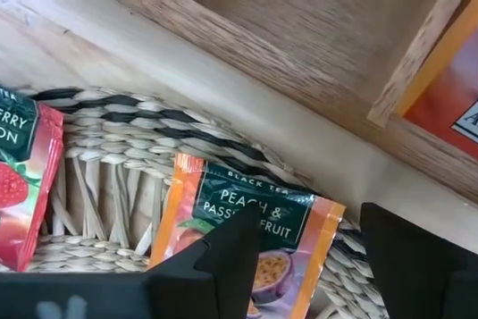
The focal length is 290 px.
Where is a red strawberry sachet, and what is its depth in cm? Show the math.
Position in the image: (29, 121)
Opposite edges: (29, 98), (29, 259)
Span in the image = 259 - 98 = 161 px
Real span ≈ 7.0 cm
Depth = focal length * real span / span in the image = 290 * 7.0 / 161 = 12.6 cm
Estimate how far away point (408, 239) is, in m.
0.074
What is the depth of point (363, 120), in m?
0.108
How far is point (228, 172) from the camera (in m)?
0.113
